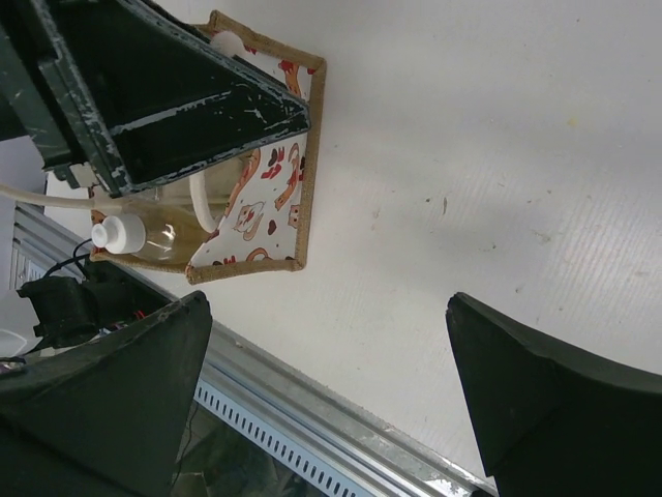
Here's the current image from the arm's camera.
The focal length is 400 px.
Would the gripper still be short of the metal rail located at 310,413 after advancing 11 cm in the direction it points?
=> no
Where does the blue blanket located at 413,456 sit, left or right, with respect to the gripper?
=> not in view
